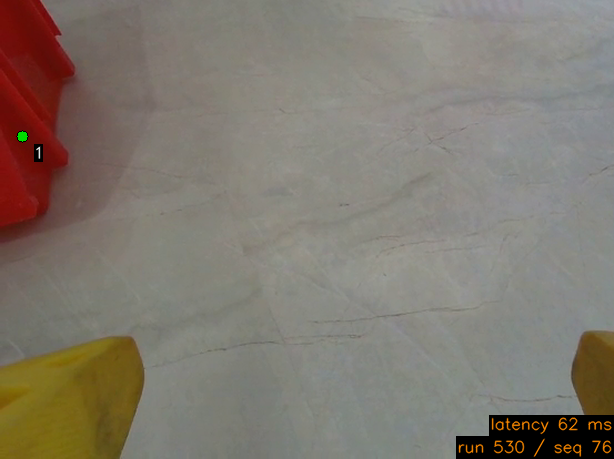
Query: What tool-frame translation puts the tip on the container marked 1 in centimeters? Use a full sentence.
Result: The gripper-frame move from the fingertips to the container marked 1 is 15.6 centimetres left, 0.7 centimetres up and 12.6 centimetres forward.
